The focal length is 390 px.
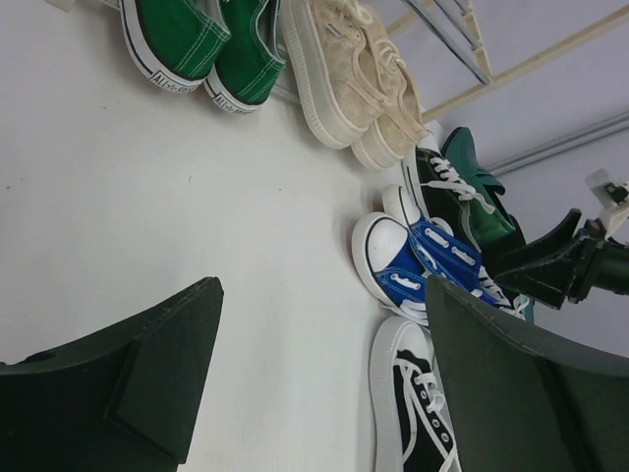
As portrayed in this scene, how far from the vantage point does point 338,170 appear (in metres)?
0.527

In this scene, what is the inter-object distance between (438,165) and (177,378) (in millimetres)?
631

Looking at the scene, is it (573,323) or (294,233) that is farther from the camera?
(573,323)

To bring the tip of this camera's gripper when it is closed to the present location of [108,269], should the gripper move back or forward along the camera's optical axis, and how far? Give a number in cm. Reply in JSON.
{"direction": "forward", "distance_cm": 12.8}

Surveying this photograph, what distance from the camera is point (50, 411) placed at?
0.058 m

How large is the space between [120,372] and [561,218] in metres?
1.005

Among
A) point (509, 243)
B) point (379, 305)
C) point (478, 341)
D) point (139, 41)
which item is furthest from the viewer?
point (509, 243)

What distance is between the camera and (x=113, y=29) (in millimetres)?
334

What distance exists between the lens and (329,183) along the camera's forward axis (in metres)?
0.503

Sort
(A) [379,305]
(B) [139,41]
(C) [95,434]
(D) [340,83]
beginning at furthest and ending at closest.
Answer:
(A) [379,305] > (D) [340,83] > (B) [139,41] > (C) [95,434]

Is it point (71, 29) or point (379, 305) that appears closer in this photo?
point (71, 29)

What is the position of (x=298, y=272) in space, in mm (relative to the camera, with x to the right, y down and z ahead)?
(-23, 39, 416)

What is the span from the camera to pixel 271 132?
17.67 inches

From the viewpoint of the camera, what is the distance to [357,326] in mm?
462

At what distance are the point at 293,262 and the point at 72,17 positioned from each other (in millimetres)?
290

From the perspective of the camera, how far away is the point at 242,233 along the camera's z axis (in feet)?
1.234

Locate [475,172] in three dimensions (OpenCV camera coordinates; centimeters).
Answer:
(30.9, -12.7, 76.0)

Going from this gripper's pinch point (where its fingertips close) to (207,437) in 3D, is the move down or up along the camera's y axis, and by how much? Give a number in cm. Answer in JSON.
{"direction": "down", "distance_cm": 13.6}

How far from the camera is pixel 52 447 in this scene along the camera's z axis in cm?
6.2

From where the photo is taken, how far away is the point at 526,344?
8.0 centimetres

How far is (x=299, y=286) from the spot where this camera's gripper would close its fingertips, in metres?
0.265

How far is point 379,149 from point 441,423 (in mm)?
329

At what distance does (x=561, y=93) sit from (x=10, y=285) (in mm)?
948

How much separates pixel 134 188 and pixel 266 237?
13.7 cm

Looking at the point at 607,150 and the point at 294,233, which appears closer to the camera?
the point at 294,233

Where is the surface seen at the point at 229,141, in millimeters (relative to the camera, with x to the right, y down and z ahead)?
(-93, -99, 397)

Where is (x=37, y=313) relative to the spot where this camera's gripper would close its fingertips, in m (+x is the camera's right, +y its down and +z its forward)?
(-0.179, 0.029, 0.090)
